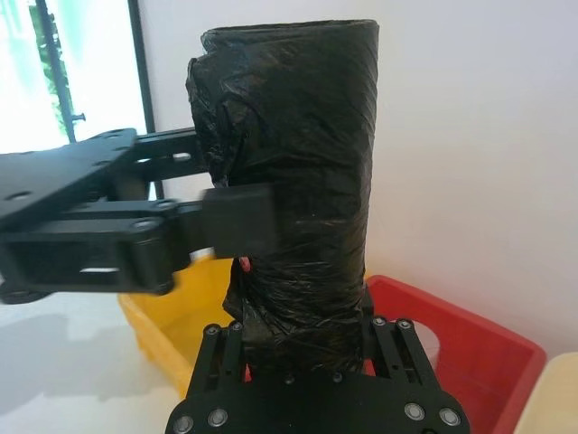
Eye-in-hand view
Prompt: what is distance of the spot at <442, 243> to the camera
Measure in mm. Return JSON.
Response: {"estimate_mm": 422}

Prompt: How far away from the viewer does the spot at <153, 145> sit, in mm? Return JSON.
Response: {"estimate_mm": 141}

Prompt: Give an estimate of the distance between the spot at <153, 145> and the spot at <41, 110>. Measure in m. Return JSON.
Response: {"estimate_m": 2.447}

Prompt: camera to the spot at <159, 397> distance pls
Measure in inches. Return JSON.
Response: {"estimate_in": 13.8}

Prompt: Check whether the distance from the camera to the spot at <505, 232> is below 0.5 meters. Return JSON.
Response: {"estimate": true}

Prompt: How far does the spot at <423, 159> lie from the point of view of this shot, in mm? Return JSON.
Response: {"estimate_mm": 410}

